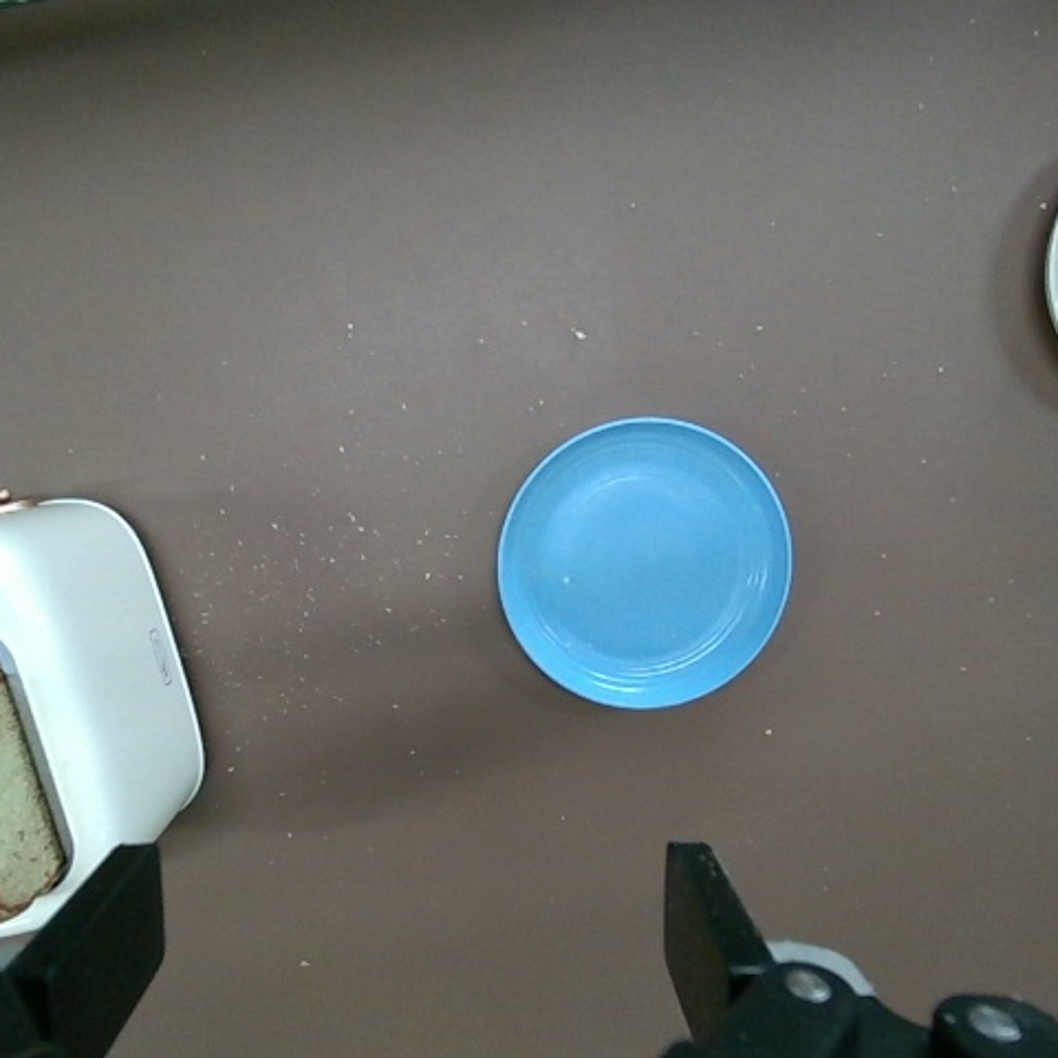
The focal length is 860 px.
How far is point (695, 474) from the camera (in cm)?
58.1
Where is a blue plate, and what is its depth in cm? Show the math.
Pixel: (646, 534)
Endpoints: (499, 564), (790, 564)
Span in pixels = 790 - 499 = 291 px
True span: about 19.7 cm
Distance = focal length * true span / span in pixels = 860 * 19.7 / 291 = 58.2 cm
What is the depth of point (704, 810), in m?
0.62
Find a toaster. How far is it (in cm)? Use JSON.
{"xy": [29, 585], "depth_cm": 43.7}
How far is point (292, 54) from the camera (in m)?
0.55
